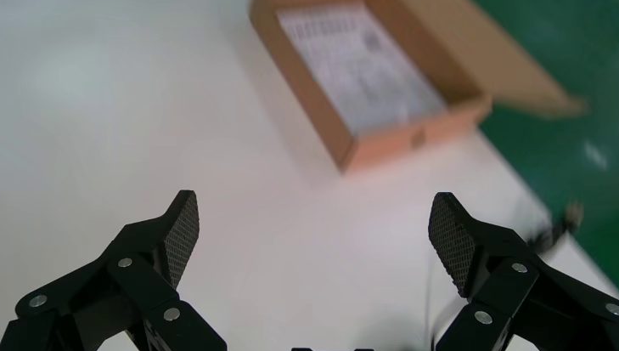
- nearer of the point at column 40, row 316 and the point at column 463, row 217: point at column 40, row 316
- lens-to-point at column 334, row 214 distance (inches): 14.0
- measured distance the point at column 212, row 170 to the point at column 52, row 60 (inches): 8.0
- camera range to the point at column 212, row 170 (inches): 13.5
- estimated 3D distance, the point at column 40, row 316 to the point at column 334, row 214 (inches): 11.4
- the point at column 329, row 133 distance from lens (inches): 15.0
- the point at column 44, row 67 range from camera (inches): 13.9
